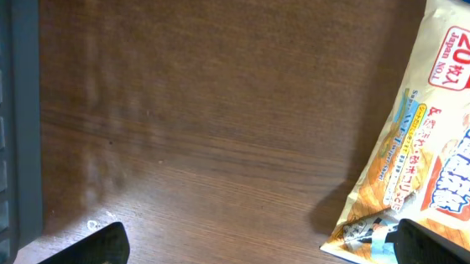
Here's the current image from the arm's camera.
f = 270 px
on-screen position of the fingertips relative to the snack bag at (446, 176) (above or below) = below
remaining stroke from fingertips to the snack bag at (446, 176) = 9.1 centimeters
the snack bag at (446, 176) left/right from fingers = 13.1 centimeters right
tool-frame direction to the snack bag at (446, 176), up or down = down
